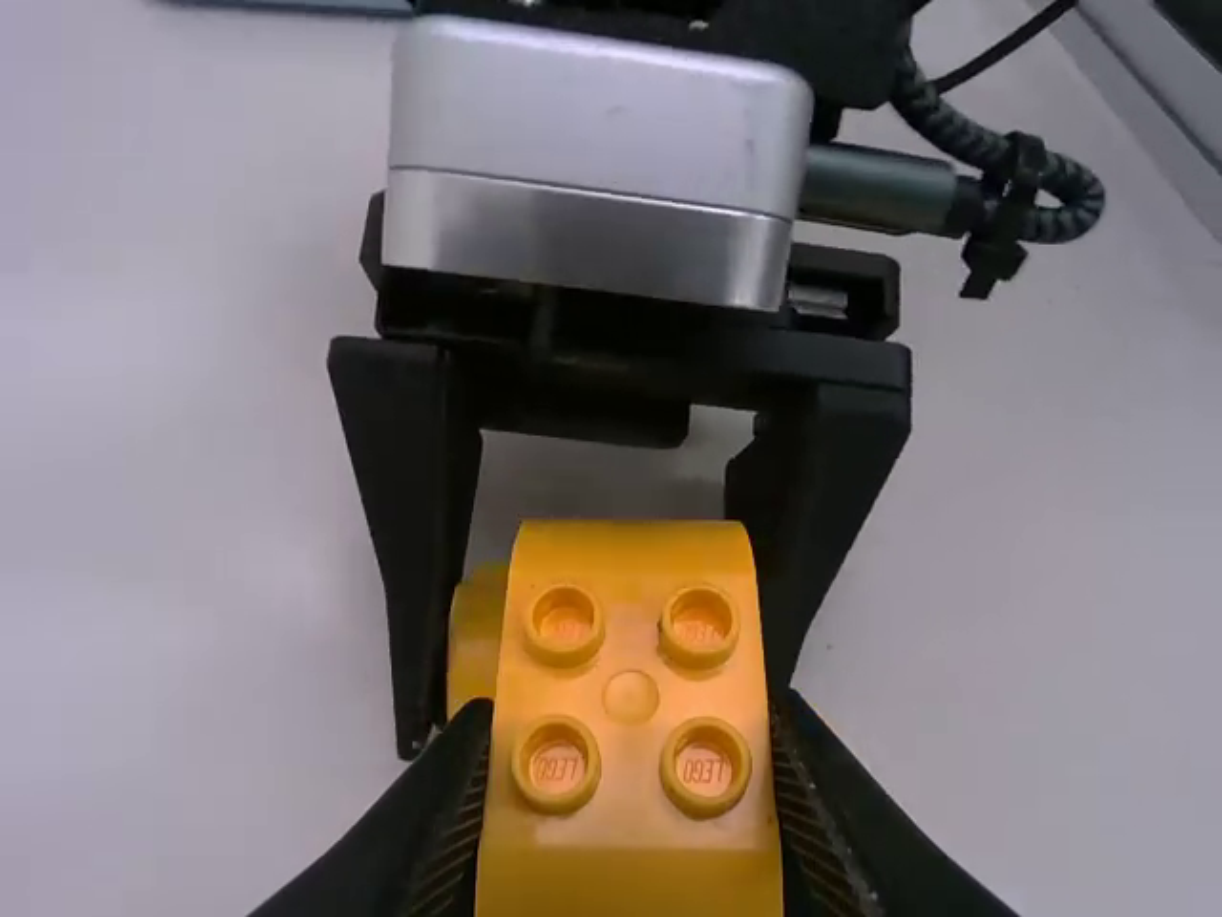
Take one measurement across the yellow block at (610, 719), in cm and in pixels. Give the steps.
Physical size ≈ 3.1 cm
Edge pixels: (493, 719), (768, 719)
Apparent size = 768 - 493 = 275 px
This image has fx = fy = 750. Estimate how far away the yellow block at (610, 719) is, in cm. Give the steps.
Depth = focal length × physical size / apparent size = 750 × 3.1 / 275 = 8.5 cm
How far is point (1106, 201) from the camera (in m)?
0.318
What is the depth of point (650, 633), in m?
0.091
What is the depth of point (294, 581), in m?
0.181
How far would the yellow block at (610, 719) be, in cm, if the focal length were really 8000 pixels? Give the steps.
Depth = focal length × physical size / apparent size = 8000 × 3.1 / 275 = 90.2 cm
